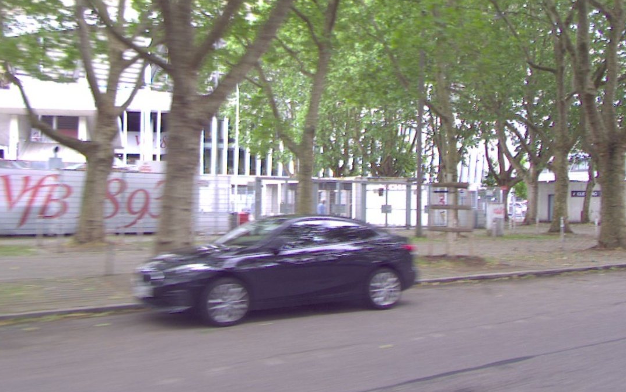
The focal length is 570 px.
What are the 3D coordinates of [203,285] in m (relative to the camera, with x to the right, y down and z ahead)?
(-1.42, 1.10, 7.28)

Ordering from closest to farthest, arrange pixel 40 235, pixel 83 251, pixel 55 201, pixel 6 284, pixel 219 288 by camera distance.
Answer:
pixel 219 288, pixel 6 284, pixel 83 251, pixel 40 235, pixel 55 201

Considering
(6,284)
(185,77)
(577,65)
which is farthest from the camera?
(577,65)

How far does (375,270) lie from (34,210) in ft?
55.9

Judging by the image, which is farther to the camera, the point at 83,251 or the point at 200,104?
the point at 83,251

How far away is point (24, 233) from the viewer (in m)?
19.7

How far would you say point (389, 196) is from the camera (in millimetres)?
38962

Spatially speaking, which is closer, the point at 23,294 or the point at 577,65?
the point at 23,294

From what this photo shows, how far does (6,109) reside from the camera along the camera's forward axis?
2316 inches

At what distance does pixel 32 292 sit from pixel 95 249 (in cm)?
613

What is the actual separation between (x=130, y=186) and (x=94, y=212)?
708cm

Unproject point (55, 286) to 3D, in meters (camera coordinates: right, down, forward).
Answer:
(-4.40, 1.48, 9.43)

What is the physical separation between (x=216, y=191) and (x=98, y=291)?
55.7 feet

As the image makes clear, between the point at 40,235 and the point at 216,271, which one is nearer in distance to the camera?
the point at 216,271

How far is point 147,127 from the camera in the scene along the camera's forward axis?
6911 centimetres

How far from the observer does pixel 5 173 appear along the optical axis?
2070 centimetres

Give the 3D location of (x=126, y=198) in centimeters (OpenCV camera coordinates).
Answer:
(-784, 8, 2349)

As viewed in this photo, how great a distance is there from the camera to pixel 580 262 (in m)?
16.0

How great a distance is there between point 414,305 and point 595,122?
14426 mm

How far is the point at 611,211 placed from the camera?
20.2m

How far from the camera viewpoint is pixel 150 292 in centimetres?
751

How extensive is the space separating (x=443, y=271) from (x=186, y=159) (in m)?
6.08

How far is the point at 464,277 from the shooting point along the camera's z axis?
42.2 feet
